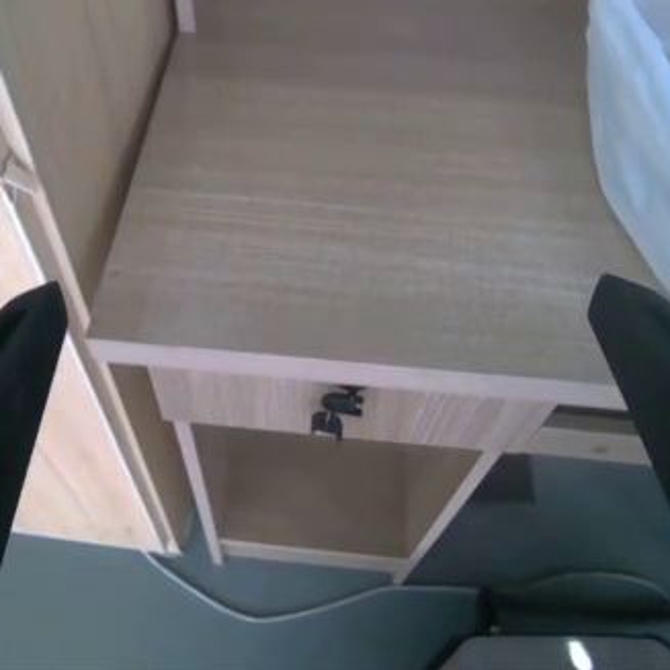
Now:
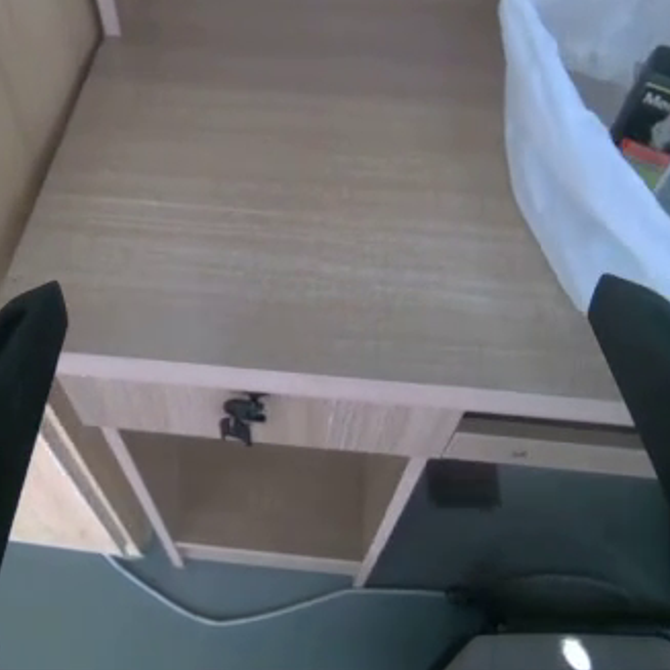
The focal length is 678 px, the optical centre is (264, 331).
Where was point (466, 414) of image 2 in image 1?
[557, 408]
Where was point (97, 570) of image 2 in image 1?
[136, 567]
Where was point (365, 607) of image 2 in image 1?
[402, 604]
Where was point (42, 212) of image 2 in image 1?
[134, 206]
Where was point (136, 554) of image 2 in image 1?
[175, 551]
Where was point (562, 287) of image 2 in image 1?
[661, 283]
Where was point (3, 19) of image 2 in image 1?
[104, 14]
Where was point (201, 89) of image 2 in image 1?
[281, 85]
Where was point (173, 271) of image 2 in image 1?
[271, 266]
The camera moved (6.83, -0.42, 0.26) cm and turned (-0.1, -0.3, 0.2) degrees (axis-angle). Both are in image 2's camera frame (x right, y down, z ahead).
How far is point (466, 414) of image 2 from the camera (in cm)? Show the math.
In image 1: (557, 408)
Lens distortion: small
Corrected for the turn = (557, 408) rotated by (0.1, 0.3, -0.2) degrees = (561, 406)
Parallax in x = 561 - 466 = 95 px
Pixels from centre = 561 - 264 = 297 px
Depth = (focal length × move right - pixels from centre × move ahead) / parallax = (678 × 6.83 - 297 × 0.26) / 95 = (4630.74 - 77.22) / 95 = 4553.52 / 95 = 47.9 cm
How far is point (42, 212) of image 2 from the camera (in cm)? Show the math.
In image 1: (134, 206)
Lens distortion: small
Corrected for the turn = (134, 206) rotated by (0.1, 0.3, -0.2) degrees = (137, 205)
Parallax in x = 137 - 42 = 95 px
Pixels from centre = 137 - 264 = -127 px
Depth = (focal length × move right - pixels from centre × move ahead) / parallax = (678 × 6.83 - (-127) × 0.26) / 95 = (4630.74 - (-33.02)) / 95 = 4663.76 / 95 = 49.1 cm
